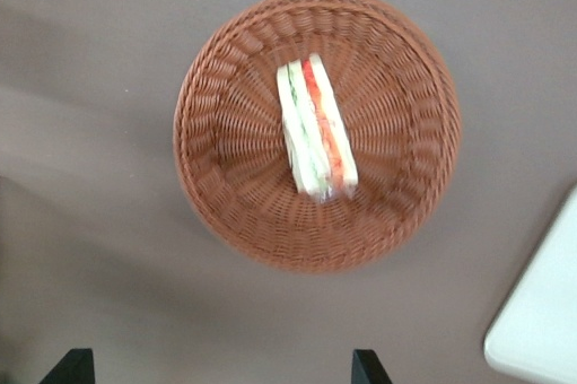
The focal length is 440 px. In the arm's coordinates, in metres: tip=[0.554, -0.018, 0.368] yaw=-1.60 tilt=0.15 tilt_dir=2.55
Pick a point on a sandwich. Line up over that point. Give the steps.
Sandwich: at (315, 127)
Where the gripper would land: (271, 169)
Offset right in the picture ~ 0.044 m
Offset up in the picture ~ 0.057 m
Picture right, in the arm's axes = (cos(yaw), sin(yaw)) = (cos(-1.60), sin(-1.60)) = (-0.029, -1.000)
Picture up, in the arm's axes = (-sin(yaw), cos(yaw)) = (1.000, -0.029)
Move = offset right * picture right + offset up * picture up = 0.044 * (-0.029, -1.000) + 0.057 * (1.000, -0.029) = (0.056, -0.046) m
Target = tip + move = (0.554, -0.018) + (0.056, -0.046) = (0.610, -0.064) m
Length of the move = sqrt(0.056**2 + (-0.046)**2) = 0.072 m
Lined up to begin with (within 0.02 m)? 0.072 >= 0.02, so no
